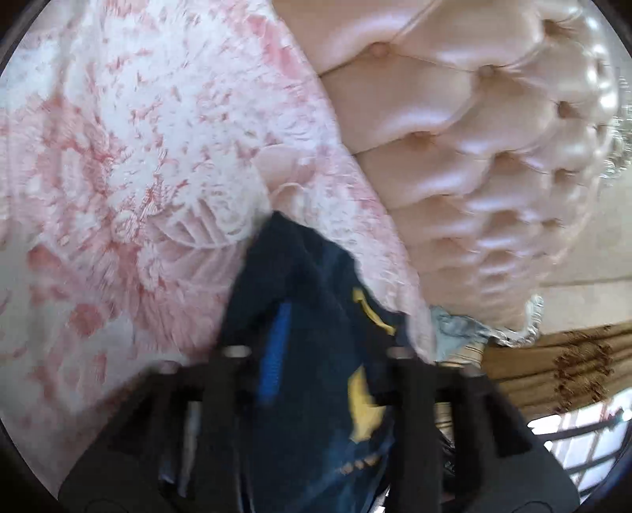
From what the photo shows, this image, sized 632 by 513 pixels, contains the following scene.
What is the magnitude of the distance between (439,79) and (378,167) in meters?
0.17

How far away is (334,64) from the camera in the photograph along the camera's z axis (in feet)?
0.81

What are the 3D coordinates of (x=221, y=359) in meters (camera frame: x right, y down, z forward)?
(-0.032, 0.036, 0.069)

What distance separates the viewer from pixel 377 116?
0.967 ft

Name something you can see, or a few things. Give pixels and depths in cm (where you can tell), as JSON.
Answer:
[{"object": "tan curtain", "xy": [553, 374]}, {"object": "window railing", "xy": [584, 441]}, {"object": "headboard", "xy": [474, 118], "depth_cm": 25.4}]

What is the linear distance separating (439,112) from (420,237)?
0.26 metres

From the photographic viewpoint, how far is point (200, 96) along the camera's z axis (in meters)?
0.09

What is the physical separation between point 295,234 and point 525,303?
931 millimetres

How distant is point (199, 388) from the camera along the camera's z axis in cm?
6.1

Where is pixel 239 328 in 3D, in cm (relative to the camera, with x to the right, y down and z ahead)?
(-3.5, 3.5, 10.2)

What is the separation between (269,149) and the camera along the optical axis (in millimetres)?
144

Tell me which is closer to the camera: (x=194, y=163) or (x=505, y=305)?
(x=194, y=163)

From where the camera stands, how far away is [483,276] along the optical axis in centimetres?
53.5

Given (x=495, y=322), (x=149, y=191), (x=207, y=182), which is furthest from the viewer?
(x=495, y=322)

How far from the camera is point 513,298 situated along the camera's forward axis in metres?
0.60

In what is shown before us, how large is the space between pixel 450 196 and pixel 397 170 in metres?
0.11

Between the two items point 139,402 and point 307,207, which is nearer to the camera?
point 139,402

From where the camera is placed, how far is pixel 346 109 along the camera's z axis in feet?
0.97
